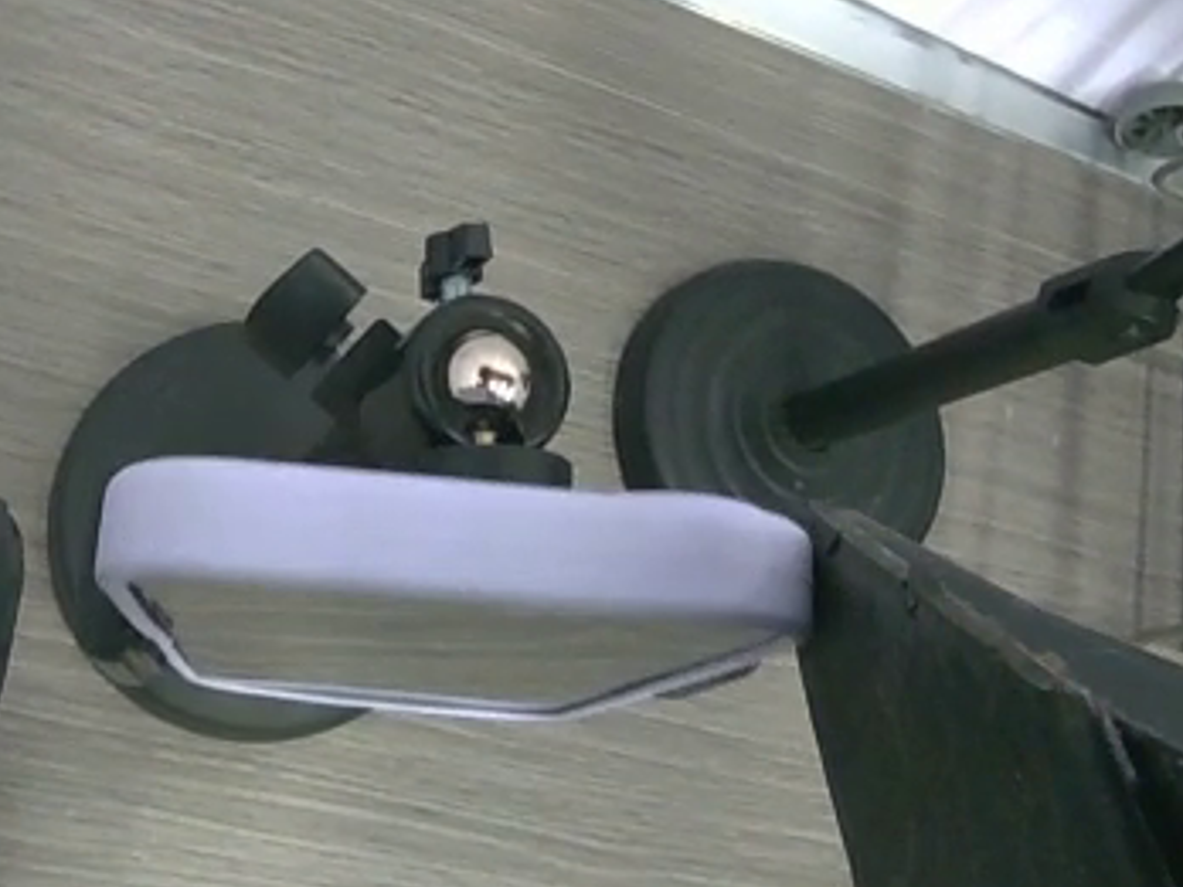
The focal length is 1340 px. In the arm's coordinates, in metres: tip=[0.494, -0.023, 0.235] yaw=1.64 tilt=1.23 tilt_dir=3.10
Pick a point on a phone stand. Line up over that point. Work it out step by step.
Phone stand: at (192, 535)
Going straight down, the gripper lands at: (401, 537)
Gap right in the picture ≈ -0.027 m
Gap up in the picture ≈ -0.006 m
Picture right, in the arm's axes = (cos(yaw), sin(yaw)) = (cos(1.64), sin(1.64)) = (-0.069, 0.998)
Picture up, in the arm's axes = (-sin(yaw), cos(yaw)) = (-0.998, -0.069)
Move = gap right × picture right + gap up × picture up = -0.027 × (-0.069, 0.998) + (-0.006) × (-0.998, -0.069) = (0.008, -0.027) m
Target = tip + move = (0.494, -0.023) + (0.008, -0.027) = (0.502, -0.050) m
Distance to move = √(0.008² + (-0.027)²) = 0.028 m
Lined up before the move (within 0.02 m)? 0.028 ≥ 0.02, so no
